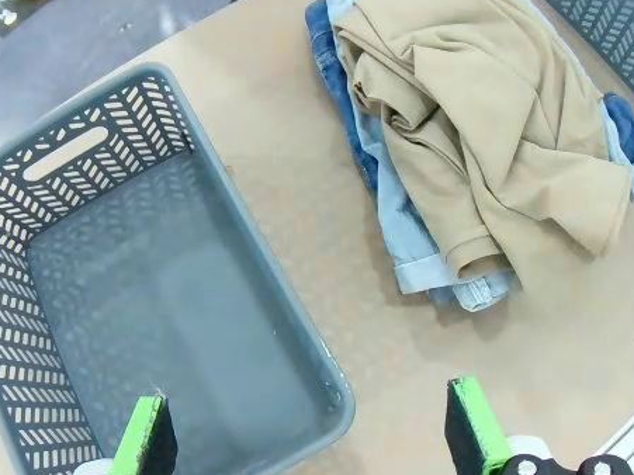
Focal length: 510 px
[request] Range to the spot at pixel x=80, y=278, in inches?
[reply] 17.3
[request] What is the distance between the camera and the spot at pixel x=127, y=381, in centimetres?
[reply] 40.9
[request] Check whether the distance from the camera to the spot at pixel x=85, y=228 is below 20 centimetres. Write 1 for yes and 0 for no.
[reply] 0
